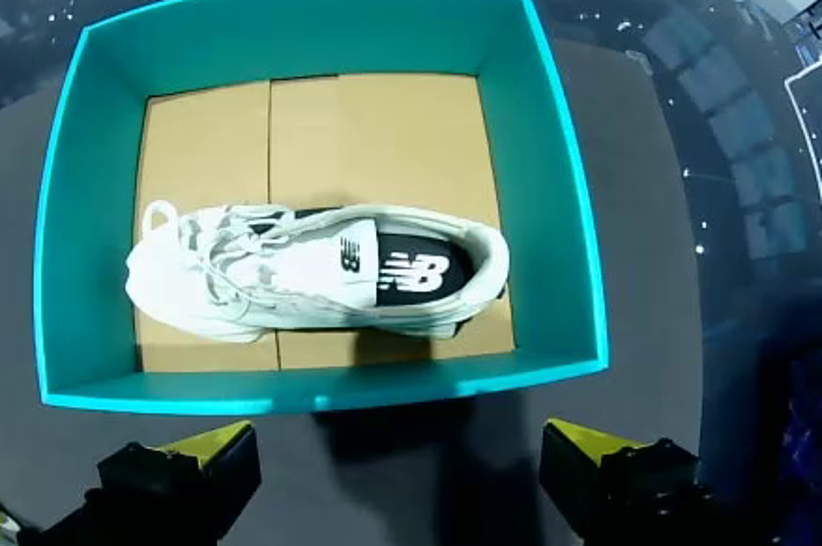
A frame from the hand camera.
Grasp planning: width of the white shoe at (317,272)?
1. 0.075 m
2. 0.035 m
1
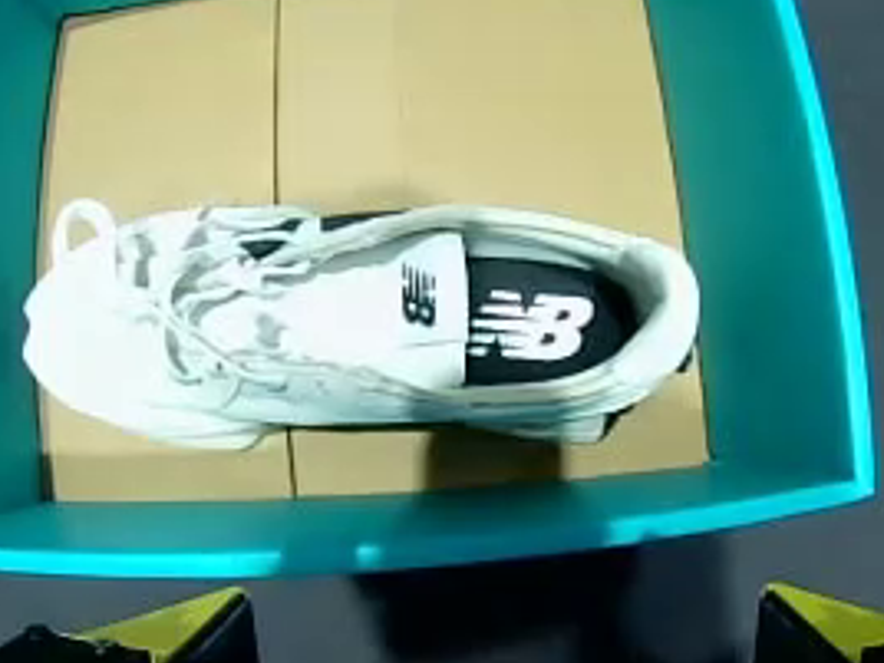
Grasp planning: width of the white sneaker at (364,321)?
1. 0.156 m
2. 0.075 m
2
